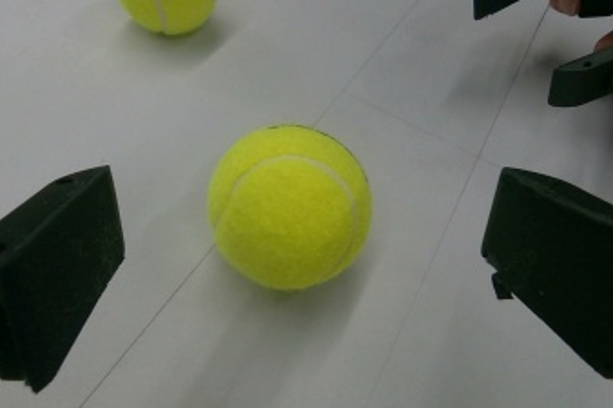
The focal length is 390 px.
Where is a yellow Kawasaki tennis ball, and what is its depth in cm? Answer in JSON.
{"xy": [289, 193], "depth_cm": 13.1}
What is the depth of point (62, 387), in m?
0.147
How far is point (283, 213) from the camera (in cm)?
13.1
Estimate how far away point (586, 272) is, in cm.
6.8
